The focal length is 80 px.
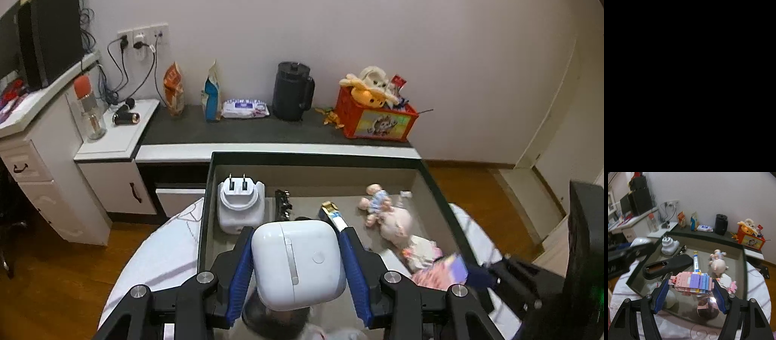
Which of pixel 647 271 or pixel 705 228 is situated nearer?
pixel 647 271

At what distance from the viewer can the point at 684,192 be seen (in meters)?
0.742

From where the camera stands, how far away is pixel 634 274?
0.573 ft

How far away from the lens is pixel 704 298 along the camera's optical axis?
0.129 meters

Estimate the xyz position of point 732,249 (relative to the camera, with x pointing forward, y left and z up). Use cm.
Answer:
(24.2, -13.4, 2.3)

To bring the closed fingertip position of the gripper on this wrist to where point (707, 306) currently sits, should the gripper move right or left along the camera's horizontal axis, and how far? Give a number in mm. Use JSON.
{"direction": "right", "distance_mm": 32}

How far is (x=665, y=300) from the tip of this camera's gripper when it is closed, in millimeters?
68

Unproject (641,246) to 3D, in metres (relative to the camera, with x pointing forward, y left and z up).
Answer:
(0.095, 0.071, 0.014)

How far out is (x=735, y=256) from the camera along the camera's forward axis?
0.247 m

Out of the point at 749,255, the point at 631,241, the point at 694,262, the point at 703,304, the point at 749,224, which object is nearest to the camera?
the point at 703,304

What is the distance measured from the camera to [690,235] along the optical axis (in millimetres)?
268

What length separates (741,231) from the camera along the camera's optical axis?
0.718 meters

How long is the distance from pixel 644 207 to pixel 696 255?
1.046 metres

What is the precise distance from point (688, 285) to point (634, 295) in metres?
0.216

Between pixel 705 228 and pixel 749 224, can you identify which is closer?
pixel 749 224

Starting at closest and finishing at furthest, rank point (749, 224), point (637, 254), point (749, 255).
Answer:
point (637, 254) < point (749, 224) < point (749, 255)

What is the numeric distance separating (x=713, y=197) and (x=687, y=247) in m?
0.806

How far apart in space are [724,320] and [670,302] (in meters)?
0.134

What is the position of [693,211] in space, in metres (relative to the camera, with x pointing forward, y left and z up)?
(0.923, -0.021, 0.574)

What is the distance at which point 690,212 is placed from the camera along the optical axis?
941 millimetres

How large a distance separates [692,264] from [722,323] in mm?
188

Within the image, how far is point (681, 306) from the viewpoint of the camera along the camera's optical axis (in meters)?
0.162

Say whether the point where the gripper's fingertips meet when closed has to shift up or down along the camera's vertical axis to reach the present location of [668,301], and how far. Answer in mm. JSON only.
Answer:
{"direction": "down", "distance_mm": 47}

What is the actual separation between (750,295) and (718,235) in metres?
0.826

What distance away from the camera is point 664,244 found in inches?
9.87

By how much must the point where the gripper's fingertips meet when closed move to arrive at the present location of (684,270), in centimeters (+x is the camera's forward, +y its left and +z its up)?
(10.4, 2.0, 0.3)

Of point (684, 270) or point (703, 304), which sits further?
point (684, 270)
